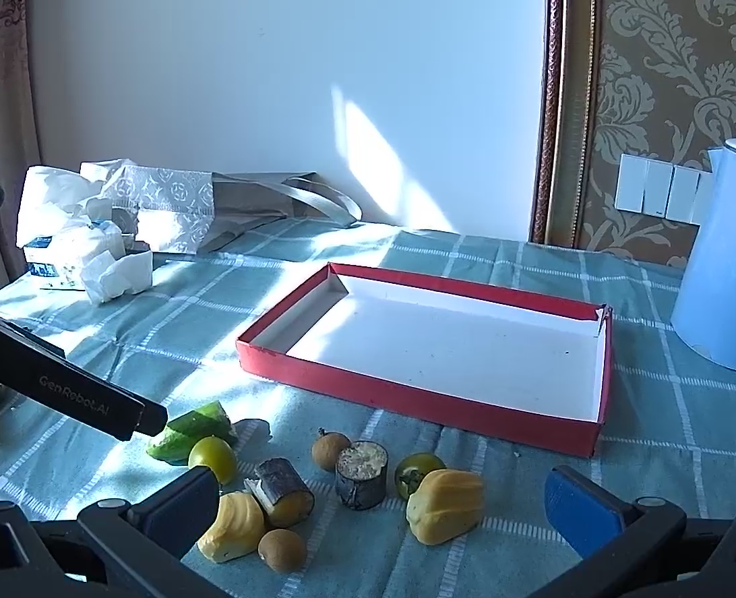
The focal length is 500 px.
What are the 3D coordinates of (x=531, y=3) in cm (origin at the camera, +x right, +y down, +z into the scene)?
(25.6, -48.6, 68.5)

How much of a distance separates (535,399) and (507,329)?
107 millimetres

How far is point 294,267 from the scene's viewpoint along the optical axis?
25.20 inches

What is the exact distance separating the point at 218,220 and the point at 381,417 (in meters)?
0.499

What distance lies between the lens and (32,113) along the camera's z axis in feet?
3.544

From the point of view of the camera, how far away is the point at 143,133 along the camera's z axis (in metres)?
1.036

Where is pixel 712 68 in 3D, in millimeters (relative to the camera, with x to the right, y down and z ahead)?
(508, -364, 571)

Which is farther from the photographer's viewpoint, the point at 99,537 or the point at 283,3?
the point at 283,3

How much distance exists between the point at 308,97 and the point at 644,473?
830 millimetres

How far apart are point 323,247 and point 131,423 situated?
0.504 meters

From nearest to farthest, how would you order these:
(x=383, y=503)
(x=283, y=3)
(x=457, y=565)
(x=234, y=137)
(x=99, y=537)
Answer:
(x=99, y=537)
(x=457, y=565)
(x=383, y=503)
(x=283, y=3)
(x=234, y=137)

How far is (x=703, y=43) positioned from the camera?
1.835 feet

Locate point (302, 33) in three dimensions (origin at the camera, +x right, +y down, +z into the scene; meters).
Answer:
(-0.123, -0.494, 0.837)

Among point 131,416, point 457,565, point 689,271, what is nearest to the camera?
point 131,416

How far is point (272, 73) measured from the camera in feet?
2.926

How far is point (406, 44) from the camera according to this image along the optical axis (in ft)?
2.590

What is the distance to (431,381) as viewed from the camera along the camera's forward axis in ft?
1.408

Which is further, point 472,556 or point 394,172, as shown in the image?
point 394,172

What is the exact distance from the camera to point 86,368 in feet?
1.499

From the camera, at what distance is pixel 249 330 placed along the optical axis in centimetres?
45.2

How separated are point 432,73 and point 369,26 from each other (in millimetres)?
141

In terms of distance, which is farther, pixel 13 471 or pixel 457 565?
pixel 13 471

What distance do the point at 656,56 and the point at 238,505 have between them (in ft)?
2.528
